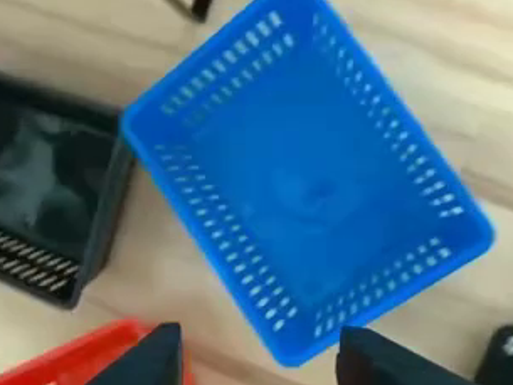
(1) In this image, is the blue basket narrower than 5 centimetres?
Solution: no
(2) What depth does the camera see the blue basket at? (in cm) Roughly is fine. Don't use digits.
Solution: thirty-one centimetres
